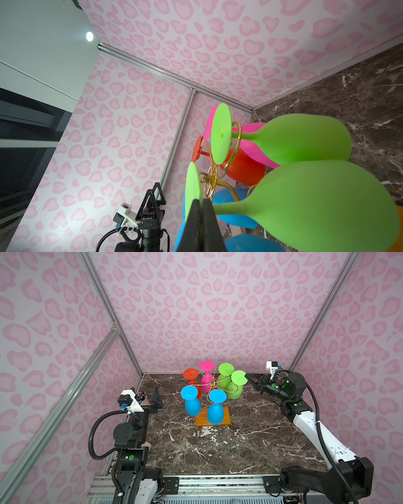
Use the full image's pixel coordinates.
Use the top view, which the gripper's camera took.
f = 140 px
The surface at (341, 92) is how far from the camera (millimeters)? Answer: 398 mm
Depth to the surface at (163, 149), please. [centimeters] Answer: 80.3 cm
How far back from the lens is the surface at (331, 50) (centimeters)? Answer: 41.6 cm
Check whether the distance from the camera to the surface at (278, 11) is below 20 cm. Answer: no
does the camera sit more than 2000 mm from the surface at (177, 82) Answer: no
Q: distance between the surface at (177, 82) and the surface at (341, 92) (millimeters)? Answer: 714 mm
